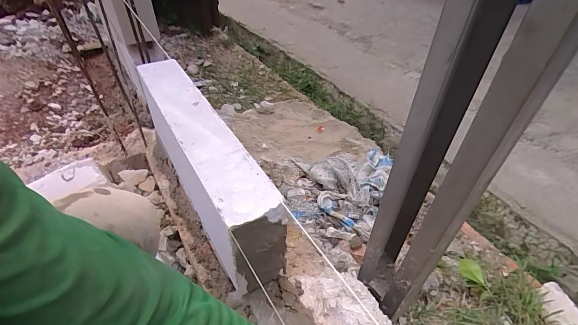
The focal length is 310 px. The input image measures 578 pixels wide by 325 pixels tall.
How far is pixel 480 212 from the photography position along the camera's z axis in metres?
1.146

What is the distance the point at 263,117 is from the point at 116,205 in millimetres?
993

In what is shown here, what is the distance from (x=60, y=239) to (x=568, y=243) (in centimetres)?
125.5

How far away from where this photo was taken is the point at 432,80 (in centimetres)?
35.0

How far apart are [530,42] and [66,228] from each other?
1.339 feet

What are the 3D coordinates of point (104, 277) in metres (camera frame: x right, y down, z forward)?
(-0.152, 0.094, 0.255)

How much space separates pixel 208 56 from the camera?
6.288 feet

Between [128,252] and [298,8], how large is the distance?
8.770 feet

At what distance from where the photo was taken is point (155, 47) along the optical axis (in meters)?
0.934

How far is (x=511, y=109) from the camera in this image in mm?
294

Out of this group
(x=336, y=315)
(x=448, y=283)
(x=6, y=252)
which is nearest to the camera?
(x=6, y=252)

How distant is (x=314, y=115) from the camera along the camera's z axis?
1.296 metres

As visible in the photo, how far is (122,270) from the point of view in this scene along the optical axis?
0.894 feet

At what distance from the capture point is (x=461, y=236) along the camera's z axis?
972 millimetres

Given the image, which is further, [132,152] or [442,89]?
[132,152]

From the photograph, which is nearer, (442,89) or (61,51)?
(442,89)

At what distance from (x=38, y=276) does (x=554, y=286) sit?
1.093 meters

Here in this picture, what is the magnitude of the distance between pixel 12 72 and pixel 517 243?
2016 millimetres

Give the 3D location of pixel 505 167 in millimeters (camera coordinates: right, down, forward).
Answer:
(835, 20, 1197)

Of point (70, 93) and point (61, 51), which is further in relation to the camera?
point (61, 51)

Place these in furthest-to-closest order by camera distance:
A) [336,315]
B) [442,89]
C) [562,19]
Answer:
[336,315], [442,89], [562,19]

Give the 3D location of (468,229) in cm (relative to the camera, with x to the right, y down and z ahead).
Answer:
(57.4, 21.2, 99.2)

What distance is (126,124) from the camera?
109.1 centimetres
